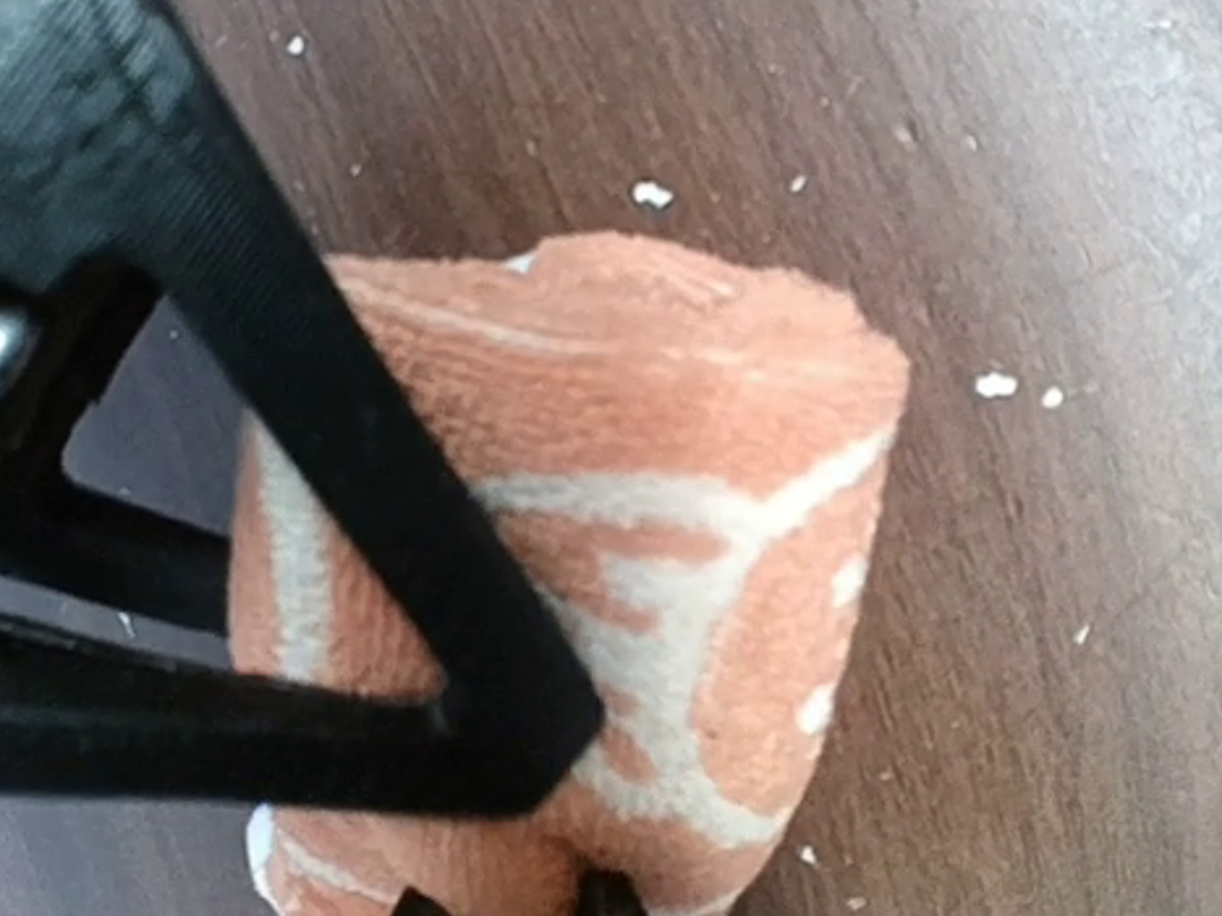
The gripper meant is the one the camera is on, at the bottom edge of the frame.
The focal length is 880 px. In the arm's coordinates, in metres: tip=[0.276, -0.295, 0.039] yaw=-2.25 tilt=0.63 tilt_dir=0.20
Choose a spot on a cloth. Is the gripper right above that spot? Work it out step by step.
Cloth: at (671, 417)
Spot straight below the gripper: (518, 907)
Error right in the image ~ 0.021 m
Error up in the image ~ 0.057 m
Image right, in the arm's axes = (cos(yaw), sin(yaw)) = (cos(-2.25), sin(-2.25)) = (-0.628, -0.778)
Image up, in the arm's axes = (-sin(yaw), cos(yaw)) = (0.778, -0.628)
Move = error right * image right + error up * image up = 0.021 * (-0.628, -0.778) + 0.057 * (0.778, -0.628) = (0.031, -0.052) m
Goal = tip + move = (0.276, -0.295) + (0.031, -0.052) = (0.307, -0.347) m
Distance to move = sqrt(0.031**2 + (-0.052)**2) = 0.061 m
Lined up (within 0.02 m)? 0.061 >= 0.02, so no
